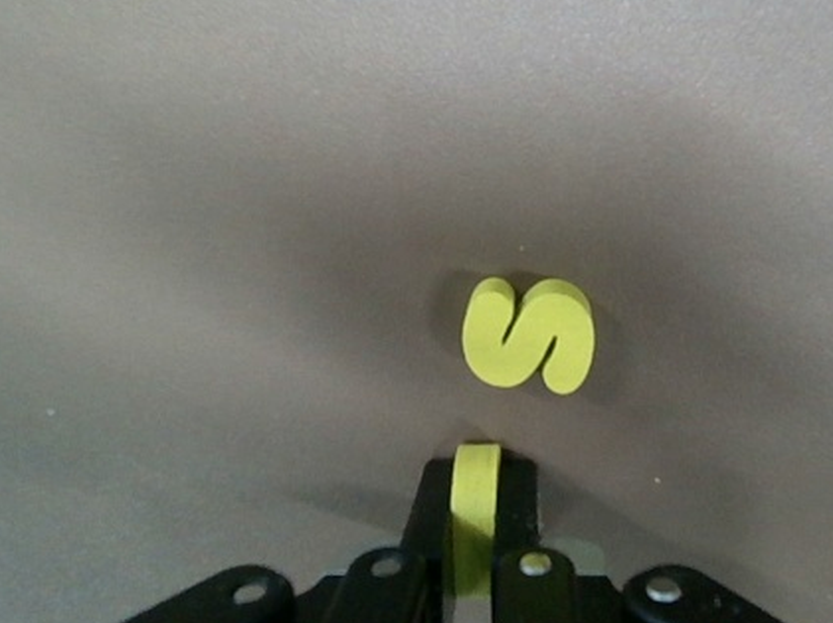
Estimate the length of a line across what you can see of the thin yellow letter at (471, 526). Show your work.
Actual size ≈ 2.8 cm
Endpoints: (466, 598), (478, 443)
Size in pixels = √((478 − 466)² + (598 − 443)²) = 155 px
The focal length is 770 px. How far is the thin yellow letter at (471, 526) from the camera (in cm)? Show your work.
Depth = focal length × actual size / size in pixels = 770 × 2.8 / 155 = 13.9 cm
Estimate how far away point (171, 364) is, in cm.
15.0
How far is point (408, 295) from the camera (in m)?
0.147
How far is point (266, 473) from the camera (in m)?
0.156
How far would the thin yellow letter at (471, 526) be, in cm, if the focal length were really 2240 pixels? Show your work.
Depth = focal length × actual size / size in pixels = 2240 × 2.8 / 155 = 40.5 cm
